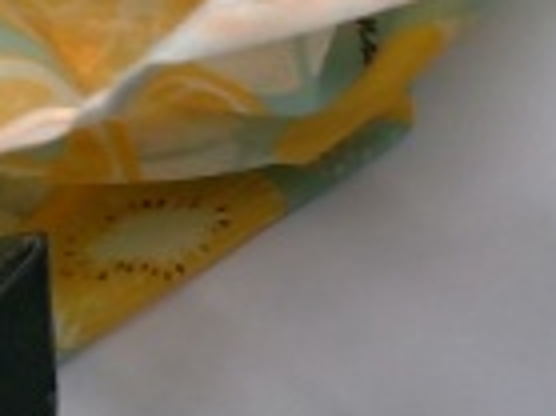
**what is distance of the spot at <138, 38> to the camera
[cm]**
12.4 cm

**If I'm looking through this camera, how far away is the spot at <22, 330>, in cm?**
8.4 cm

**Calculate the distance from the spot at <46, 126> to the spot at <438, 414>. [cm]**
7.9 cm

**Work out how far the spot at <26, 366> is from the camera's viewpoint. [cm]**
8.5 cm

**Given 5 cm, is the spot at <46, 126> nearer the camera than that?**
No

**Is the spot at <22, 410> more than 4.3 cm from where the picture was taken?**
Yes

